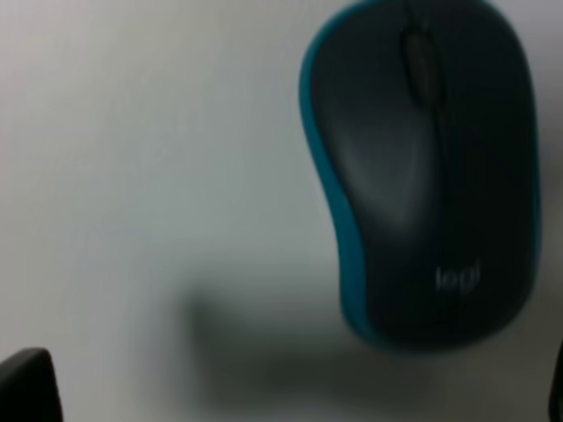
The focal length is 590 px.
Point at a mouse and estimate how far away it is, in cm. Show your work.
Position in the image: (426, 167)
Edges: (324, 192), (537, 149)
Size in pixels = sqrt((537 - 324)**2 + (192 - 149)**2) = 217 px
Real size ~ 5.4 cm
Depth = focal length * real size / size in pixels = 590 * 5.4 / 217 = 14.7 cm
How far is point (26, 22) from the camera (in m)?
0.17
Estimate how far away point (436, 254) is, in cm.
14.9
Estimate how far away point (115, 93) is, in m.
0.17
